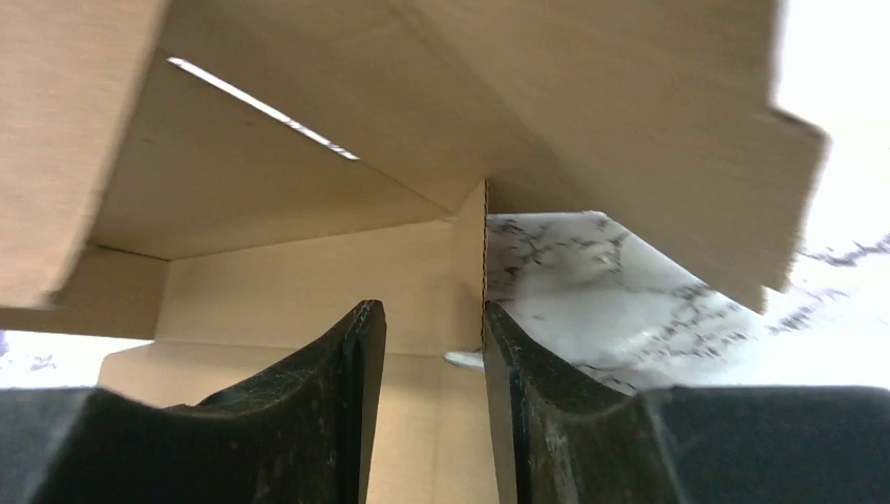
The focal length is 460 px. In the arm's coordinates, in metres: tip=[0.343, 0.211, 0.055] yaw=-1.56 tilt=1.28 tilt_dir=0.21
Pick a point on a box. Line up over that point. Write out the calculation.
Box: at (205, 226)
Going straight down, the gripper lands at: (431, 312)
Gap right in the picture ≈ -0.146 m
Gap up in the picture ≈ 0.064 m
Picture right, in the arm's axes = (cos(yaw), sin(yaw)) = (cos(-1.56), sin(-1.56)) = (0.011, -1.000)
Picture up, in the arm's axes = (-sin(yaw), cos(yaw)) = (1.000, 0.011)
Move = gap right × picture right + gap up × picture up = -0.146 × (0.011, -1.000) + 0.064 × (1.000, 0.011) = (0.062, 0.147) m
Goal = tip + move = (0.343, 0.211) + (0.062, 0.147) = (0.405, 0.358) m
Length of the move = √(0.062² + 0.147²) = 0.160 m
Lined up to begin with (within 0.02 m)? 0.160 ≥ 0.02, so no
